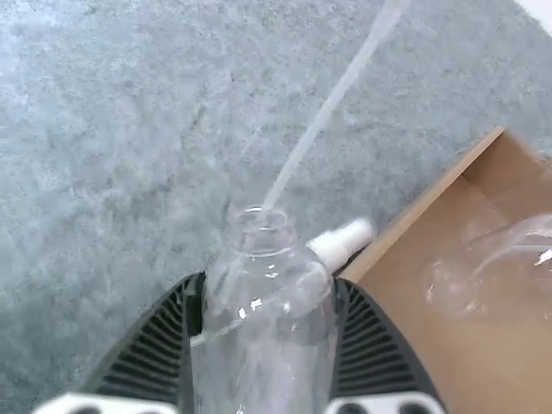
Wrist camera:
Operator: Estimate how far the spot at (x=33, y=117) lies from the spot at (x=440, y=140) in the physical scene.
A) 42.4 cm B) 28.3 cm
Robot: B
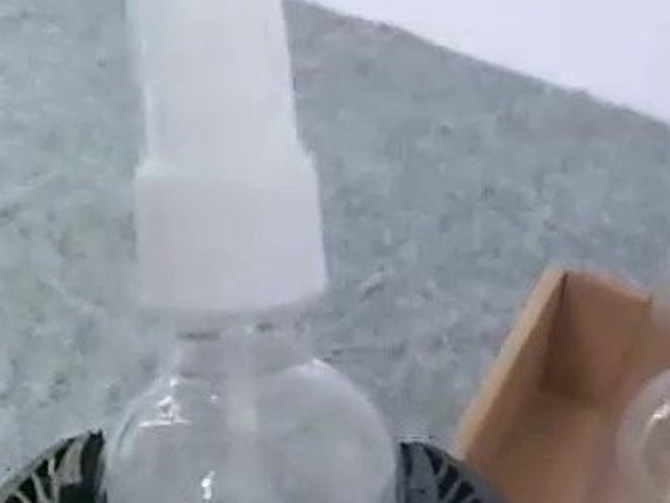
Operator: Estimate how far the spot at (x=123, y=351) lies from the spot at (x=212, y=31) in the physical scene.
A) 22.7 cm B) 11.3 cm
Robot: A
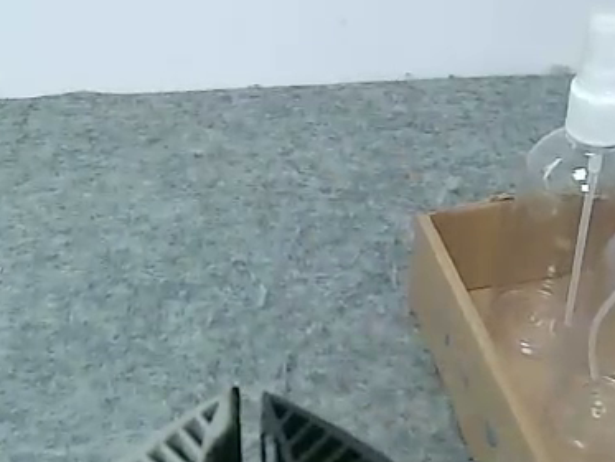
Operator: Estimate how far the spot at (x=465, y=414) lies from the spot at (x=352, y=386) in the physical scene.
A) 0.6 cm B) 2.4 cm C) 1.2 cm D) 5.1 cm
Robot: D
